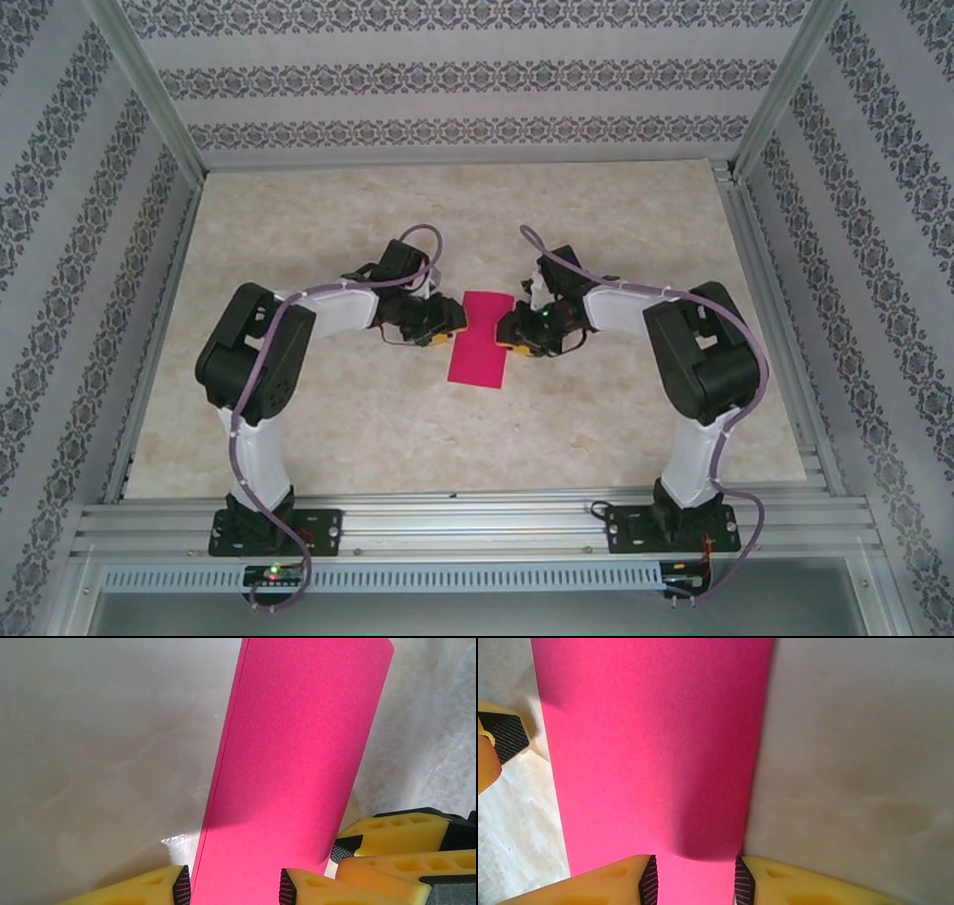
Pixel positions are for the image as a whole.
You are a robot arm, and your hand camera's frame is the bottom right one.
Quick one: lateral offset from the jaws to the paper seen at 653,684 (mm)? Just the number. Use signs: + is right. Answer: -12
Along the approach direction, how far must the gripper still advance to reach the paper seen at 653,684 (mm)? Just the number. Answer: 19
